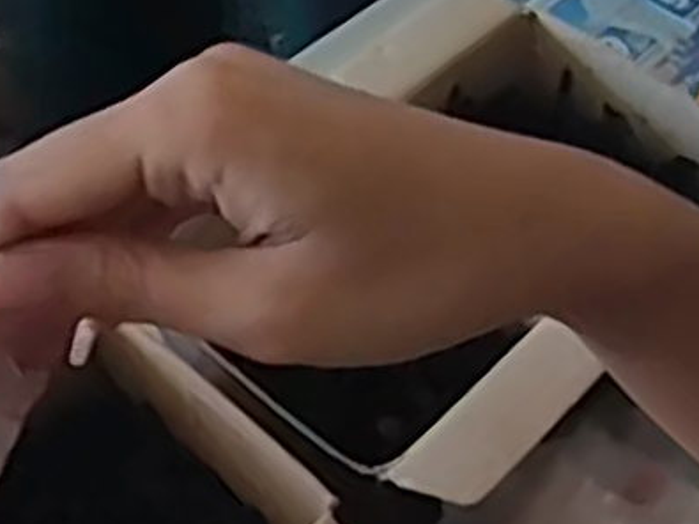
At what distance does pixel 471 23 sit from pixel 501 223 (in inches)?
10.26

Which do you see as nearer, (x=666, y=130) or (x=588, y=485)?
(x=588, y=485)

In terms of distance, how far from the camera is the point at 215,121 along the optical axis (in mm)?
209

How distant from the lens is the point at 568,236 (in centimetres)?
22.1

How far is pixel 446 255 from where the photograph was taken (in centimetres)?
21.5

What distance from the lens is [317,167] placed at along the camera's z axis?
0.686 feet

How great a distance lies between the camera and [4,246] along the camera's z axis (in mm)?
222

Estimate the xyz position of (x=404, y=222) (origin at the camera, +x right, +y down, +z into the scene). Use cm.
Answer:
(1.0, -0.7, 21.2)

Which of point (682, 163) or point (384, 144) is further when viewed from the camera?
point (682, 163)

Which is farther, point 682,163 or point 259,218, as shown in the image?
point 682,163

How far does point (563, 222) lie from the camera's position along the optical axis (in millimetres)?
221

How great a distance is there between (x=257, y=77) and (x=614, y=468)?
0.702 feet

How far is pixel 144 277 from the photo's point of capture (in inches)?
8.75

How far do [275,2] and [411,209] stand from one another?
714 mm

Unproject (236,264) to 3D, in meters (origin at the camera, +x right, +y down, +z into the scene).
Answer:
(-0.020, 0.001, 0.218)

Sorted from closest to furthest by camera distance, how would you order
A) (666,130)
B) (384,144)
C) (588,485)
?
1. (384,144)
2. (588,485)
3. (666,130)

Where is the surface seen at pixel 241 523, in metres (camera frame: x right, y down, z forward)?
(-0.033, 0.083, 0.381)

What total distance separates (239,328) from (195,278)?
0.012m

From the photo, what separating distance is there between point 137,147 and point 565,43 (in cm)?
27.4

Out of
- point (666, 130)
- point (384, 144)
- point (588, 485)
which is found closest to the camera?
point (384, 144)

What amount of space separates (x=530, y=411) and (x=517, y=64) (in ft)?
0.577

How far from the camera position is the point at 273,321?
0.720 feet

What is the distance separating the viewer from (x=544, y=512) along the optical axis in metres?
0.370
